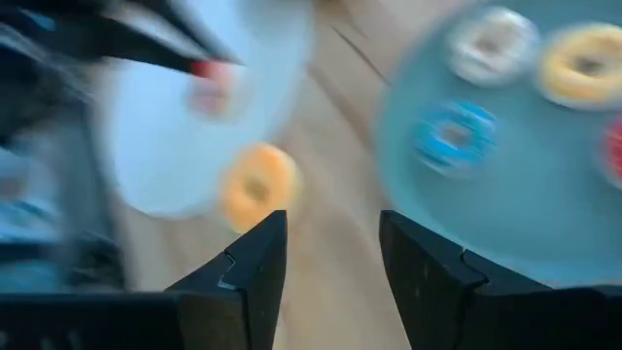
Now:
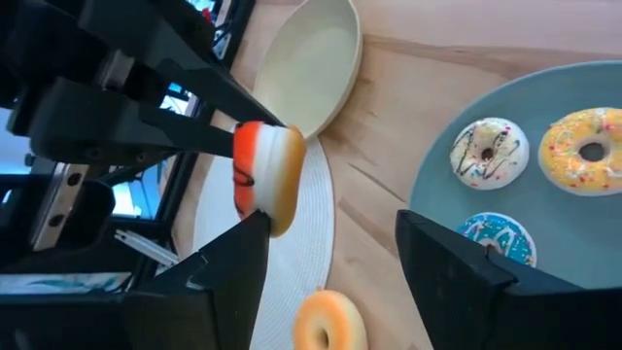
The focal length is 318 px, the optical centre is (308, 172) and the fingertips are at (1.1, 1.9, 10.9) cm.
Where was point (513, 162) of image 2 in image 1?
[515, 60]
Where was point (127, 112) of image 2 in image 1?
out of view
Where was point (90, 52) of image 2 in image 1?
out of view
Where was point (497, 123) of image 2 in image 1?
[514, 18]
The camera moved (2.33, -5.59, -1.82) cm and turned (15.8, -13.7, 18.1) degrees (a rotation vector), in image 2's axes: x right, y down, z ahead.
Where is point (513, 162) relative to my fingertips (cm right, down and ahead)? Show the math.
Match in image 1: (515, 60)
Lens distortion: small
Corrected for the turn = (515, 60) rotated by (-15.8, 13.7, -18.1) degrees = (577, 64)
Shift in y = 64 - 162 = -98 px
Pixels from centre = 64 - 172 = -108 px
Depth = (focal length * move down - pixels from centre * move ahead) / shift = (318 * (-5.59) - (-108) * (-1.82)) / (-98) = (-1777.62 - 196.56) / (-98) = -1974.18 / (-98) = 20.1 cm
Right of the camera: about 13.1 cm
Down from the camera: about -0.6 cm
From the fingertips = (right, down, depth) - fingertips = (13.1, -0.6, 20.1) - (1.1, 1.9, 10.9) = (12.0, -2.5, 9.2) cm
Would the fingertips close on that exact spot? no
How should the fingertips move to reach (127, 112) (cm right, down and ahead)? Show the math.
Match in image 1: out of view, so can't triangulate
Depth by eye: about 11.5 cm
Right of the camera = (x - centre x) * depth / focal length = (127 - 308) * 11.5 / 318 = -6.5 cm
Down from the camera = (y - centre y) * depth / focal length = (112 - 172) * 11.5 / 318 = -2.2 cm
From the fingertips = (right, down, depth) - fingertips = (-6.5, -2.2, 11.5) - (1.1, 1.9, 10.9) = (-7.6, -4.1, 0.6) cm
Would the fingertips close on that exact spot? no
